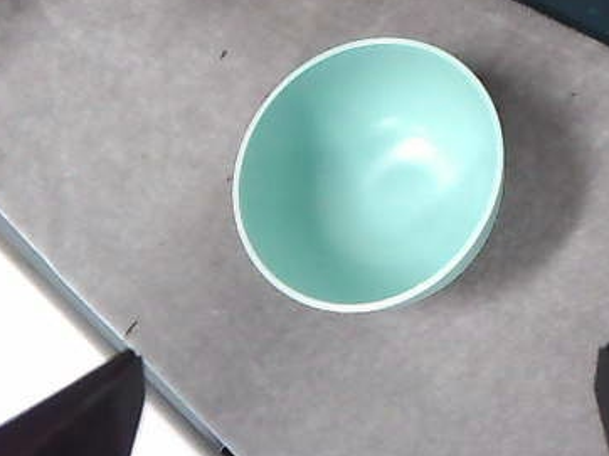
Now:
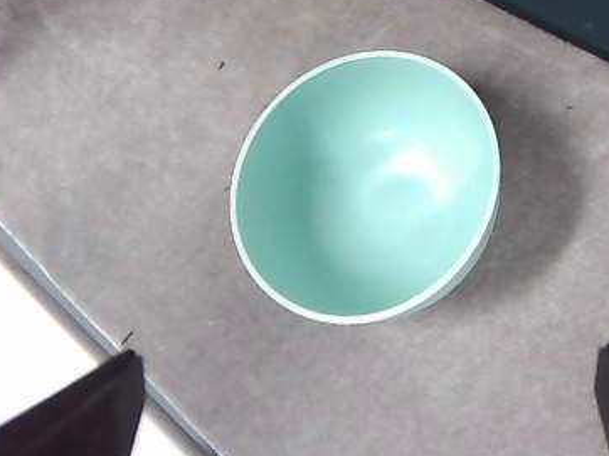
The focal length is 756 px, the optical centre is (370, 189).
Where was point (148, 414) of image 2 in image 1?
[152, 406]
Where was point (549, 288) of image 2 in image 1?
[553, 276]
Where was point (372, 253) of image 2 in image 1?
[375, 241]
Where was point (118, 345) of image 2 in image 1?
[122, 336]
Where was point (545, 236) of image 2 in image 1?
[549, 223]
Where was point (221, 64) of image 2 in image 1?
[223, 53]
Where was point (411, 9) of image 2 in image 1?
out of view
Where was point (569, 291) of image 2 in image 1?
[573, 279]
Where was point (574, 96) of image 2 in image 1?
[578, 83]
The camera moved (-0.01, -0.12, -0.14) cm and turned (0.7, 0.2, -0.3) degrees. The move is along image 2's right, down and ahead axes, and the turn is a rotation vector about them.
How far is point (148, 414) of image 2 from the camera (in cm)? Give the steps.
In image 1: (152, 406)
Lens distortion: small
Corrected for the turn = (152, 406) rotated by (-0.7, -0.2, 0.3) degrees = (147, 415)
Disparity in x = 147 − 148 = -1 px, too small to triangulate
Depth by eye ≈ 37.5 cm
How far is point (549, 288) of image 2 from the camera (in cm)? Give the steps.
In image 1: (553, 276)
Lens distortion: small
Corrected for the turn = (553, 276) rotated by (-0.7, -0.2, 0.3) degrees = (550, 286)
Disparity in y = 286 − 288 = -2 px, too small to triangulate
Depth by eye ≈ 32.9 cm
